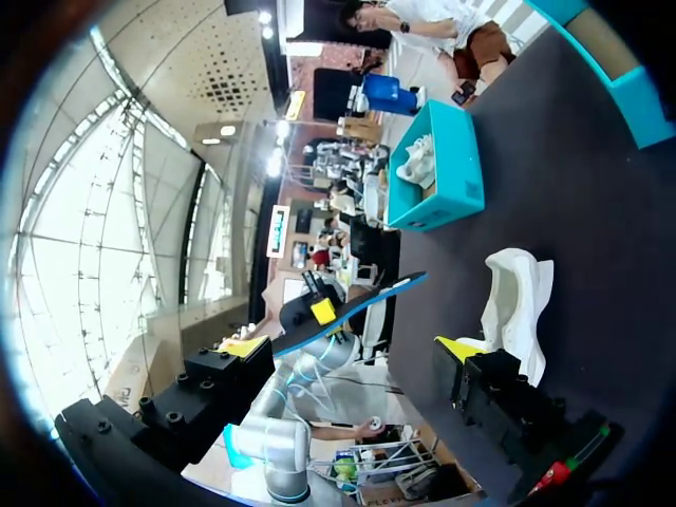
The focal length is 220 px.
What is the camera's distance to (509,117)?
0.329 m

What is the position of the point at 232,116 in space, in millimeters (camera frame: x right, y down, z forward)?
(-3632, -4337, 4982)

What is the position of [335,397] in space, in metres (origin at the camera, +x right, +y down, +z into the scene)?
(-0.085, 0.671, 0.932)

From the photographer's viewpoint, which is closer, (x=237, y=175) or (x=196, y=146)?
(x=196, y=146)

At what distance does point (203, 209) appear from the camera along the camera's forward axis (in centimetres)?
555.9

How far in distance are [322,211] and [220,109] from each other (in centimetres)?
491.6

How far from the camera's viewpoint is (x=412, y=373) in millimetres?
740

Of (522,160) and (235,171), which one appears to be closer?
(522,160)

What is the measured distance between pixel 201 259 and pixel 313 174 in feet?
14.680

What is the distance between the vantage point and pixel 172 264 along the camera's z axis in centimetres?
450.1

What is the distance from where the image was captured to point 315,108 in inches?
220.68

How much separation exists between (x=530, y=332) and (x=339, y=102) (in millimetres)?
7228

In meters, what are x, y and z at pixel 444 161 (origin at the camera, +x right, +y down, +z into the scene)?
(0.208, -0.225, 0.442)

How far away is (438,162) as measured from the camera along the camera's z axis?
439 mm

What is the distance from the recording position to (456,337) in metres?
0.522

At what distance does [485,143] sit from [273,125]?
23.927ft

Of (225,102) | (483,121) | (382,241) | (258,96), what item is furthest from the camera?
(258,96)

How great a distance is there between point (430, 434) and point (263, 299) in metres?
7.145

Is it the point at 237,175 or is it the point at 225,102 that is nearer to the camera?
the point at 225,102

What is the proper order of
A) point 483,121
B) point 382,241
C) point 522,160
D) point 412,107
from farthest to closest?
point 412,107
point 382,241
point 483,121
point 522,160

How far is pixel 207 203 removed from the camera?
18.603 feet

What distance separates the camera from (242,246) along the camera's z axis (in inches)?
280.81

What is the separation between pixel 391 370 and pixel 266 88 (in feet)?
24.732
